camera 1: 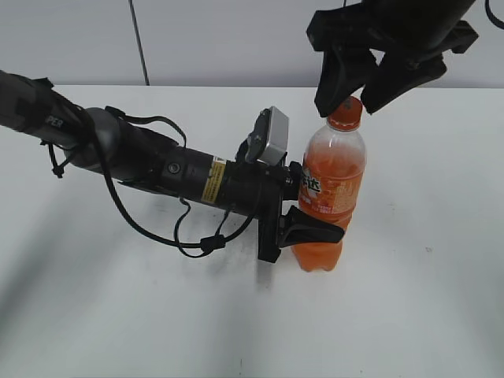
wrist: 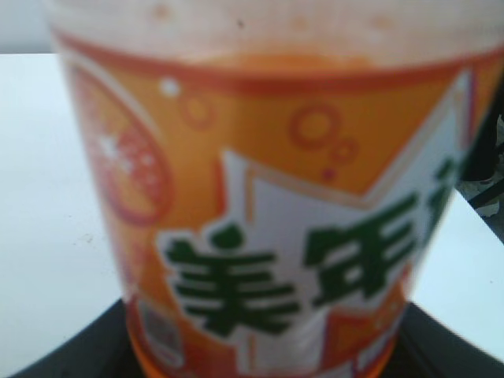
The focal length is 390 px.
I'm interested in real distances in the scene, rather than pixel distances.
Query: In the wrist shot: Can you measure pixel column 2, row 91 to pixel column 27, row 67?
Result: Between pixel column 2, row 91 and pixel column 27, row 67, the distance is 1.9 inches.
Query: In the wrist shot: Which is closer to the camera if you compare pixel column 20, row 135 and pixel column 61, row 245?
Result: Of pixel column 20, row 135 and pixel column 61, row 245, the one in front from the camera's view is pixel column 61, row 245.
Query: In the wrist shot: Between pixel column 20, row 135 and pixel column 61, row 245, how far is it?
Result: Measured in 3D, the distance from pixel column 61, row 245 to pixel column 20, row 135 is 5.0 inches.
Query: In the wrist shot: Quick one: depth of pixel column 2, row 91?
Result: The depth of pixel column 2, row 91 is 13.7 inches.
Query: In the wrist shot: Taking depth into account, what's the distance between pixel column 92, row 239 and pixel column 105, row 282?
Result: Going straight from pixel column 92, row 239 to pixel column 105, row 282 covers 1.3 inches.
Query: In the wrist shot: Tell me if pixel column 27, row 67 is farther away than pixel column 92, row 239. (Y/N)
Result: Y
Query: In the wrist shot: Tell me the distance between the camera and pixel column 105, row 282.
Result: The range from the camera to pixel column 105, row 282 is 7.9 inches.
